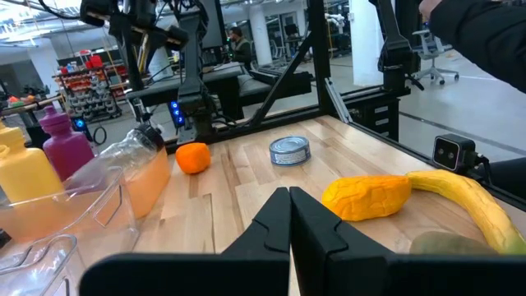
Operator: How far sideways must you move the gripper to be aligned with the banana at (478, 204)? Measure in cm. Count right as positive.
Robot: 22.5
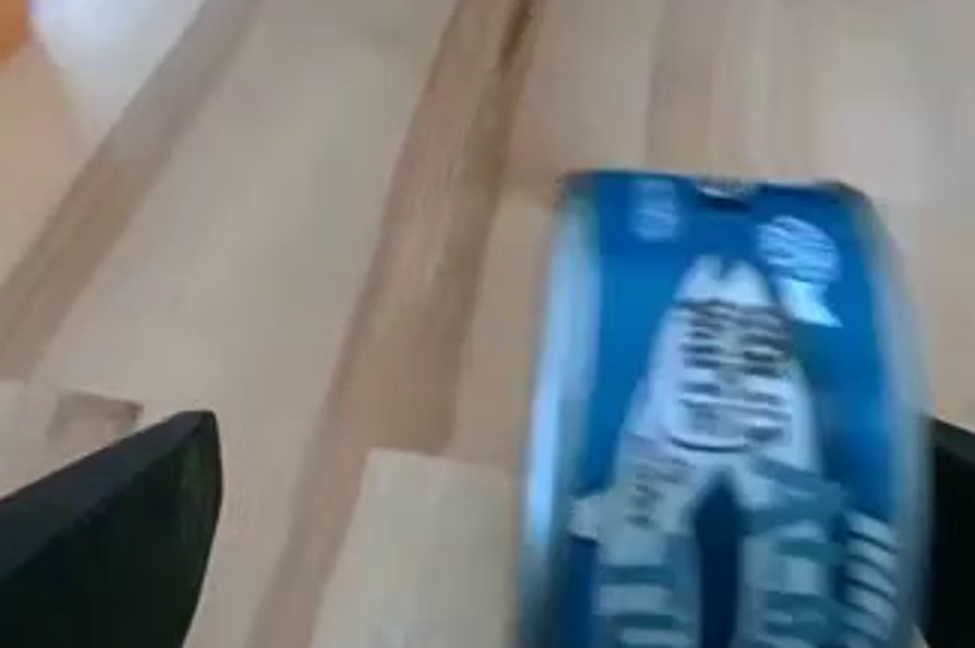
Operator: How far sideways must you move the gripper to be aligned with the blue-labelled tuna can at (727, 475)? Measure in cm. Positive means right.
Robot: 1.2
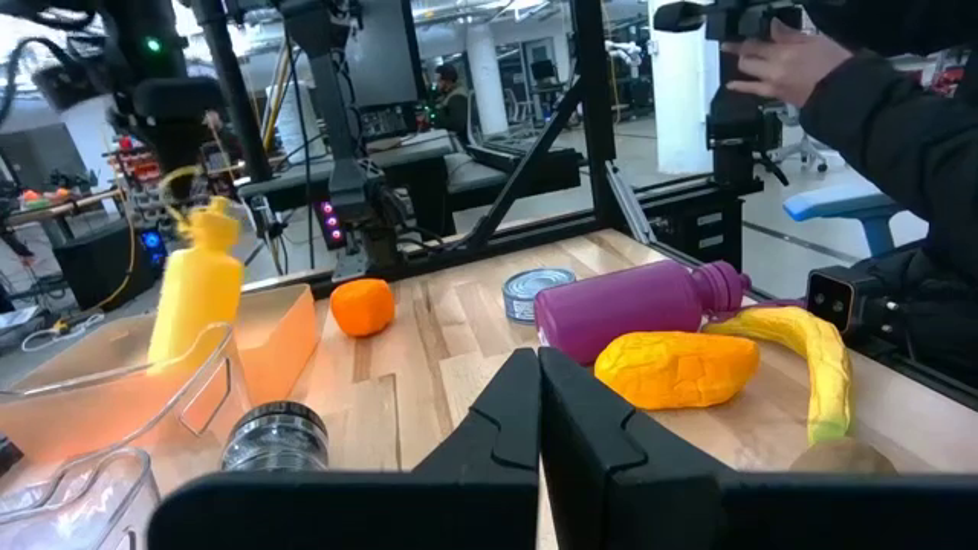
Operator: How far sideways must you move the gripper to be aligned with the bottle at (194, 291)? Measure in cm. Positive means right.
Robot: -28.5
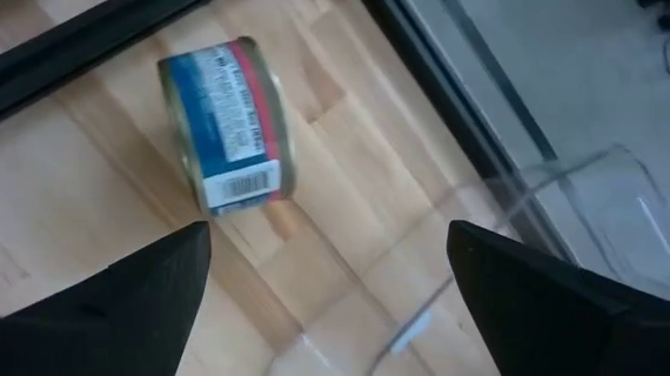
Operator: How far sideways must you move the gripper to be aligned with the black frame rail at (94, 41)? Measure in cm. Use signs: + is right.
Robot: -11.5
